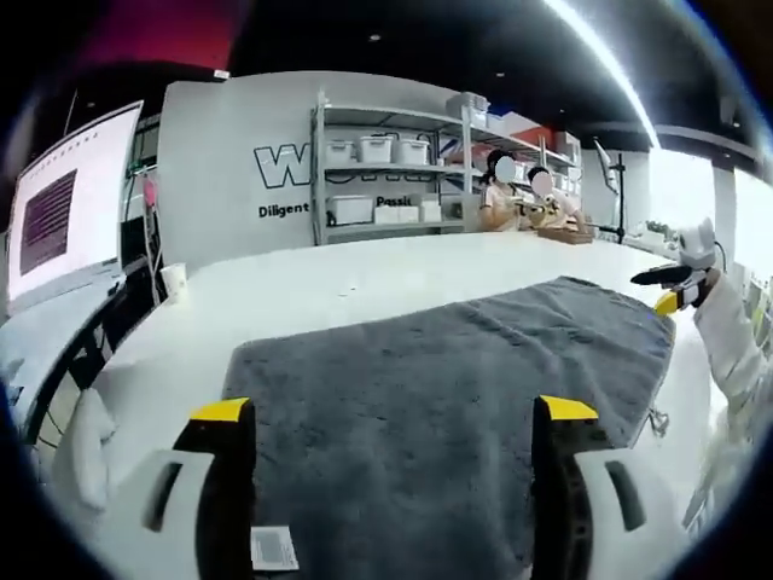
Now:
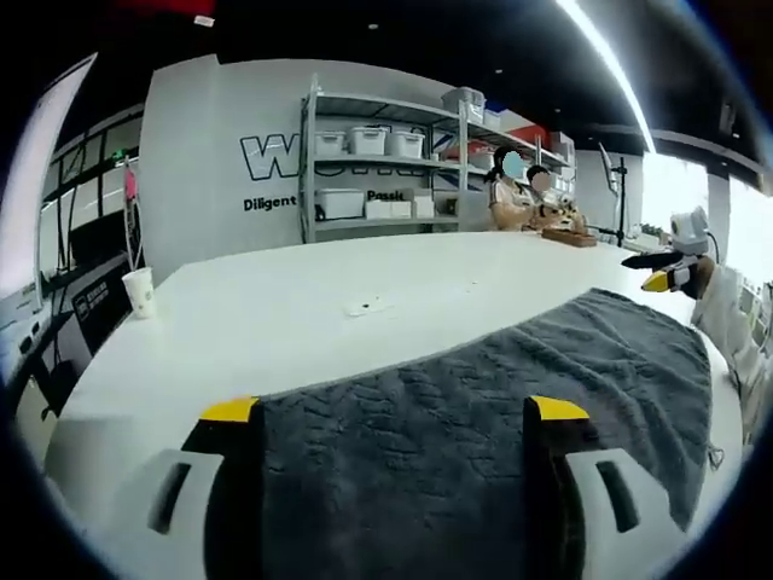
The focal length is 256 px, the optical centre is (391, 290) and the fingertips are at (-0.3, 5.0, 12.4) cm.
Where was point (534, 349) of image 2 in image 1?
[473, 316]
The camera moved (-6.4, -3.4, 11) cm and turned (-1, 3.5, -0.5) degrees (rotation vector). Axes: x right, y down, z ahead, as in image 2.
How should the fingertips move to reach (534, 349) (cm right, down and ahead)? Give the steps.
In image 1: (473, 316)
Lens distortion: too large to triangulate
Estimated depth ≈ 24.8 cm
Right of the camera ≈ 16.0 cm
Down from the camera ≈ 6.7 cm
Offset = (right, down, depth) - fingertips = (16.0, 6.7, 24.8) - (-0.3, 5.0, 12.4) = (16.3, 1.7, 12.4) cm
If I closed now, would that point be between the fingertips? no
